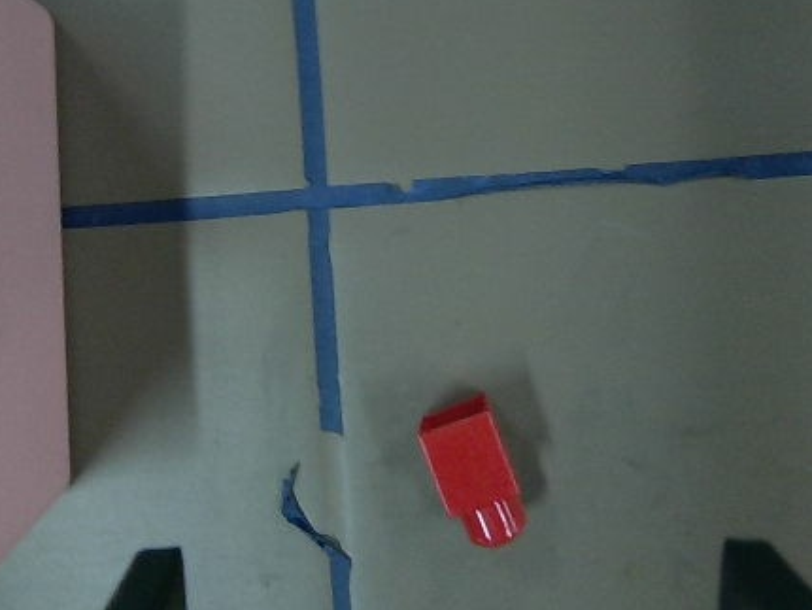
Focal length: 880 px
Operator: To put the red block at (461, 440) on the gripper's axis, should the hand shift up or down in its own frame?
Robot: Go down.
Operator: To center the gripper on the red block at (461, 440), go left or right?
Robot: Should be right.
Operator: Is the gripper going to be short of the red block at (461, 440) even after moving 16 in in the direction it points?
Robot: Nope.
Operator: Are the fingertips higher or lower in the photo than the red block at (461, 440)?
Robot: The fingertips are lower in the photo.
